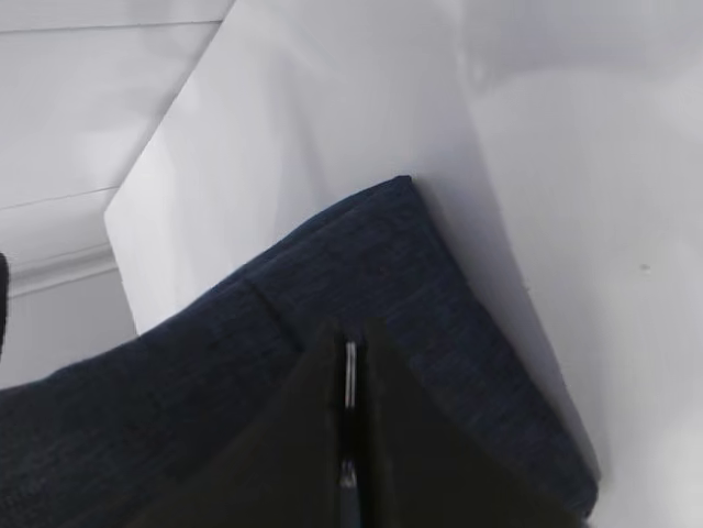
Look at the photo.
Prompt: Of the two, the surface at column 261, row 54 and the surface at column 679, row 448, which one is farther back?
Response: the surface at column 261, row 54

Prompt: What is the distance between the camera and the surface at column 52, row 244?
Response: roughly 81 cm

Prompt: How far does the camera sit from the surface at column 112, row 206?
Response: roughly 70 cm

Prompt: Can you tell me which is farther away, the surface at column 639, row 443 or the surface at column 156, row 267?
Response: the surface at column 156, row 267

Prompt: Range to the surface at column 573, row 319?
Response: roughly 17 cm

